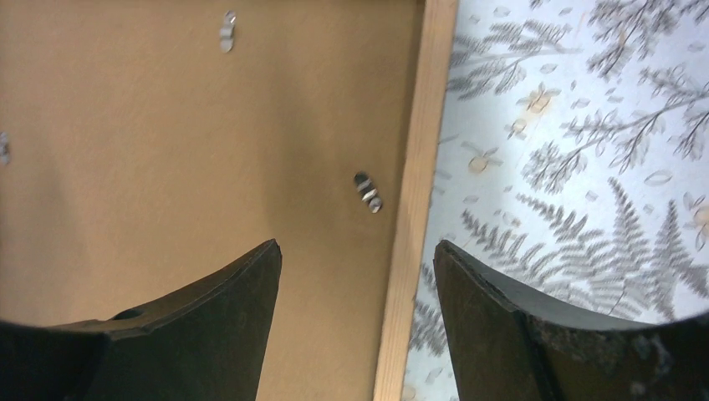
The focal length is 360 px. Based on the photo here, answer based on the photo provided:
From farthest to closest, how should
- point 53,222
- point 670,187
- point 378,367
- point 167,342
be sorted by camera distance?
point 53,222, point 378,367, point 670,187, point 167,342

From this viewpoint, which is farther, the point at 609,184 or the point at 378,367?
the point at 378,367

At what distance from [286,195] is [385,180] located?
59 millimetres

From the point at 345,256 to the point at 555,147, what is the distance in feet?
0.408

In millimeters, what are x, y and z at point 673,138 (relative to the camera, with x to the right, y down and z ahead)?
(149, -31, 168)

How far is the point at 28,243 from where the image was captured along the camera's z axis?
26.3cm

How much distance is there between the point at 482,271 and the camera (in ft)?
0.346

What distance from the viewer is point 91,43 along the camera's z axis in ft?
0.759

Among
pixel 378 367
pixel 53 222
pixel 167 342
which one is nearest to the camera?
pixel 167 342

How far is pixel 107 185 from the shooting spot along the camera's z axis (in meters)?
0.240

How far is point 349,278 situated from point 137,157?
0.158 m

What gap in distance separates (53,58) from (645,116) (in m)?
0.353

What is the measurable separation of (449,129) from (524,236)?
0.069 meters

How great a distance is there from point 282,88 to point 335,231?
8.7cm

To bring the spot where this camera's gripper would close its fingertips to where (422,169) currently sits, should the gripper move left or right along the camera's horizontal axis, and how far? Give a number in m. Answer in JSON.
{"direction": "right", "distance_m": 0.035}

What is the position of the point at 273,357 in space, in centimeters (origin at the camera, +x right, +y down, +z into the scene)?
(-5.2, 9.5, 22.4)

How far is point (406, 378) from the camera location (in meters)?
0.213

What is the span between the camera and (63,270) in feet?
0.845

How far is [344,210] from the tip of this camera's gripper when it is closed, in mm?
58

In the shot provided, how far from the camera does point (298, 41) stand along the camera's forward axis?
0.200m

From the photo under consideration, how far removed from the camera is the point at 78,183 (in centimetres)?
24.7

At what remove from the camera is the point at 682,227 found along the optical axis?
0.561ft

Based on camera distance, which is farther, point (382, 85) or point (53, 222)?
point (53, 222)

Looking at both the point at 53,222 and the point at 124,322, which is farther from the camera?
the point at 53,222

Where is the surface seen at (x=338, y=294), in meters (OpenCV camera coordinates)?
(-0.012, 0.053, 0.211)

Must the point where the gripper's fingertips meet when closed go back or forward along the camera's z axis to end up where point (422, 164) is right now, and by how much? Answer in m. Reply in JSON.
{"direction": "forward", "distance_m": 0.040}

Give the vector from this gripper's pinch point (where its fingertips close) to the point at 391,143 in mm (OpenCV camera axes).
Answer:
(19, -51, 45)
